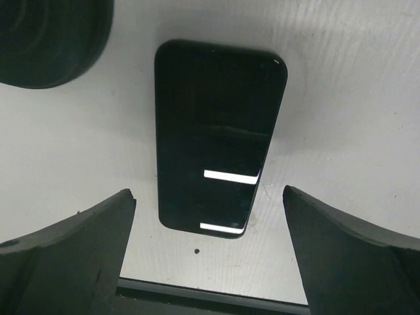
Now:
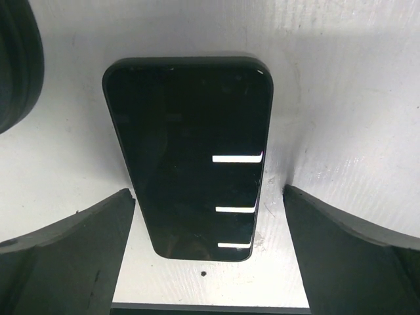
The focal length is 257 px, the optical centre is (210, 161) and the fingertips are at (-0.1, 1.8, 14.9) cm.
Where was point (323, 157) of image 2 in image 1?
[317, 147]
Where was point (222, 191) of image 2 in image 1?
[230, 163]
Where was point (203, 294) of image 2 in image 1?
[191, 275]
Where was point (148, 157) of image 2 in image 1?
[175, 125]
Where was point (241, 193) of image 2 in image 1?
[246, 167]
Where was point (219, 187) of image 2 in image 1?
[228, 159]
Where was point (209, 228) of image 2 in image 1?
[212, 198]
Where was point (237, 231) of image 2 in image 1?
[237, 206]
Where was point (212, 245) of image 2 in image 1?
[211, 220]
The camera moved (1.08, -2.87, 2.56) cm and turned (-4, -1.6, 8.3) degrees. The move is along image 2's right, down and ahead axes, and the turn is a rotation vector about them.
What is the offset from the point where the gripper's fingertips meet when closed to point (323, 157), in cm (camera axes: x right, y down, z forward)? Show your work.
In image 1: (317, 147)
Lens distortion: small
Without the rotation = (317, 147) rotated by (4, 1.6, -8.3) degrees = (322, 112)
Shift in y = 112 − 157 = -45 px
Pixels from centre = 112 − 161 = -49 px
Depth = (focal length × move down − pixels from centre × move ahead) / shift = (257 × (-2.87) − (-49) × 2.56) / (-45) = (-737.59 − (-125.44)) / (-45) = -612.15 / (-45) = 13.6 cm
Right of the camera = (x − centre x) × depth / focal length = (323 − 210) × 13.6 / 257 = 6.0 cm
Down from the camera = (y − centre y) × depth / focal length = (157 − 161) × 13.6 / 257 = -0.2 cm
From the fingertips = (right, down, depth) − fingertips = (6.0, -0.2, 13.6) − (-0.1, 1.8, 14.9) = (6.1, -2.0, -1.3) cm
Would the fingertips close on that exact spot? no
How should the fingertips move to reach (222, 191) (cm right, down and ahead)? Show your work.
In image 1: (230, 163)
Lens distortion: small
Without the rotation = (230, 163) rotated by (4, 1.6, -8.3) degrees = (236, 142)
Shift in y = 142 − 191 = -49 px
Pixels from centre = 142 − 161 = -19 px
Depth = (focal length × move down − pixels from centre × move ahead) / shift = (257 × (-2.87) − (-19) × 2.56) / (-49) = (-737.59 − (-48.64)) / (-49) = -688.95 / (-49) = 14.1 cm
Right of the camera = (x − centre x) × depth / focal length = (222 − 210) × 14.1 / 257 = 0.7 cm
Down from the camera = (y − centre y) × depth / focal length = (191 − 161) × 14.1 / 257 = 1.6 cm
From the fingertips = (right, down, depth) − fingertips = (0.7, 1.6, 14.1) − (-0.1, 1.8, 14.9) = (0.8, -0.2, -0.8) cm
Would the fingertips close on that exact spot? yes
